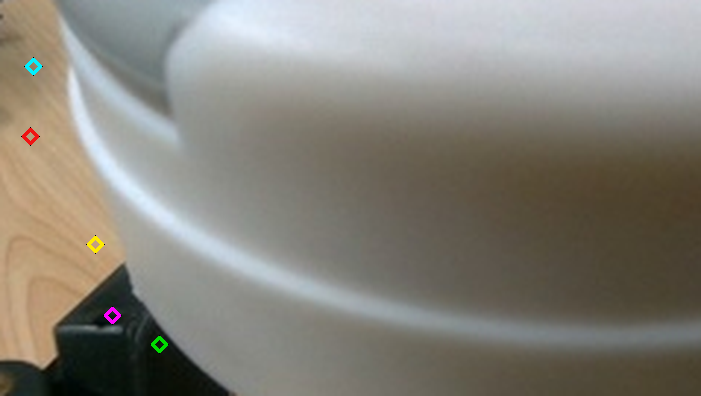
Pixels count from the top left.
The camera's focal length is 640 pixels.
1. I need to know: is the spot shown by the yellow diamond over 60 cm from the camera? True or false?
false
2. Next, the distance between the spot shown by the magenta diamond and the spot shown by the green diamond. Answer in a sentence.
The estimated distance from the spot shown by the green diamond to the spot shown by the magenta diamond is 0.6 cm.
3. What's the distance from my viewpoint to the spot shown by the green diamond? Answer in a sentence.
The depth at the spot shown by the green diamond is 7.4 cm.
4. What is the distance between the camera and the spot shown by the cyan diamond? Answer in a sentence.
The camera sees the spot shown by the cyan diamond at a depth of 37.0 cm.
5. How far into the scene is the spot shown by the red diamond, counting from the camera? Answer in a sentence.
The estimated depth of the spot shown by the red diamond from the camera is 31.5 cm.
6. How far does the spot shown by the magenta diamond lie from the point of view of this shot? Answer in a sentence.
Relative to the camera, the spot shown by the magenta diamond sits at a depth of 7.3 cm.
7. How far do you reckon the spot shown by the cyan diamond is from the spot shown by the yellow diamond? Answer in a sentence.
distance from the spot shown by the cyan diamond to the spot shown by the yellow diamond is roughly 16.7 cm
